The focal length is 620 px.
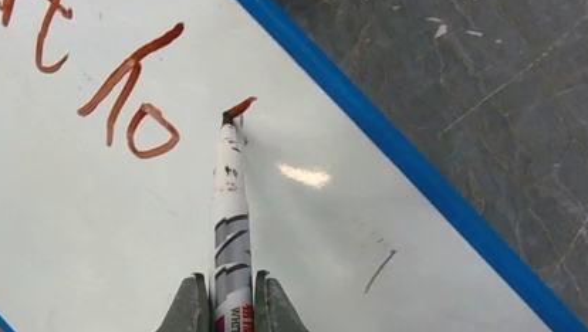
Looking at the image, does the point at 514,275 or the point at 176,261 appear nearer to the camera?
the point at 514,275

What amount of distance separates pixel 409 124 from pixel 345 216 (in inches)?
6.34

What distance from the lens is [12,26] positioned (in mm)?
208

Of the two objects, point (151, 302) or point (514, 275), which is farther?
point (151, 302)

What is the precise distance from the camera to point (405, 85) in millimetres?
331

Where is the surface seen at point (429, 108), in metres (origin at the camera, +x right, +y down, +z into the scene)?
(0.070, -0.029, 0.330)

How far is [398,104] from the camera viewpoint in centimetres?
32.9

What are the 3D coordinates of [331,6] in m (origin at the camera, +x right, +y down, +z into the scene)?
(0.019, -0.083, 0.334)

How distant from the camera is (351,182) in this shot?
0.17 metres

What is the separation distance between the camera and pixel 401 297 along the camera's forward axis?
0.584 feet

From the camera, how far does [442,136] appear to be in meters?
0.33

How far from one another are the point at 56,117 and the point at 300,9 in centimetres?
16.0

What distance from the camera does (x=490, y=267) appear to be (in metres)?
0.16

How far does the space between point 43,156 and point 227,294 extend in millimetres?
135

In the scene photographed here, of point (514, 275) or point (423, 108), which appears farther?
point (423, 108)

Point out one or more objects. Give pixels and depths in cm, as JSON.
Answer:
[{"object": "marker", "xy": [233, 233], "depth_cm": 14.4}]

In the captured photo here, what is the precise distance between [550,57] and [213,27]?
8.89 inches

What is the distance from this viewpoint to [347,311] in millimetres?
188
